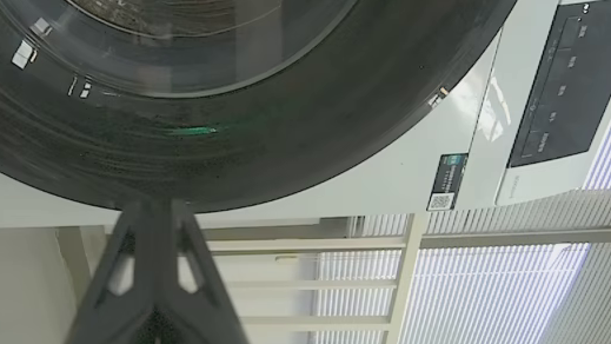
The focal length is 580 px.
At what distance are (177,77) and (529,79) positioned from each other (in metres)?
0.291

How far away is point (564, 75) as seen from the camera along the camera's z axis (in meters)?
0.528

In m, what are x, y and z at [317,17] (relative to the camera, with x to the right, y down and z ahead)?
(0.009, -0.117, 0.446)

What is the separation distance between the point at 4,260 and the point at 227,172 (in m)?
0.946

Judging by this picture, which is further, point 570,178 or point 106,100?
point 570,178

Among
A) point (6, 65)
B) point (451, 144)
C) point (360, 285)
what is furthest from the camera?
point (360, 285)

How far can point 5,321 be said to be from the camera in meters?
1.171

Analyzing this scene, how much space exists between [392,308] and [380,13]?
1.839m

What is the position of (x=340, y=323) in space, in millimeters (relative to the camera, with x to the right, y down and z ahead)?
(120, 545, 2149)

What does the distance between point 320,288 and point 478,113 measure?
164.5cm

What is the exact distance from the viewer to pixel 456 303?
234.4 centimetres

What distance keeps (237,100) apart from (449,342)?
2.245 metres

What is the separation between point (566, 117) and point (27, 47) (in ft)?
1.514

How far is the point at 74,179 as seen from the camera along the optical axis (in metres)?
0.449

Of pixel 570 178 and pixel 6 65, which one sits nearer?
pixel 6 65

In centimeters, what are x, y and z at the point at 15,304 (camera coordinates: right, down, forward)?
(-66.1, 31.3, 123.3)

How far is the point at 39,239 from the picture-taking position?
4.675ft

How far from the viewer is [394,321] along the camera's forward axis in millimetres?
2174

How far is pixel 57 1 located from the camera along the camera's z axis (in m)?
0.433

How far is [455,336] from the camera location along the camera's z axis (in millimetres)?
2458

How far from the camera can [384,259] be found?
2.079 m

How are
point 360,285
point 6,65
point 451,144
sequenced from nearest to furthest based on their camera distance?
point 6,65 → point 451,144 → point 360,285
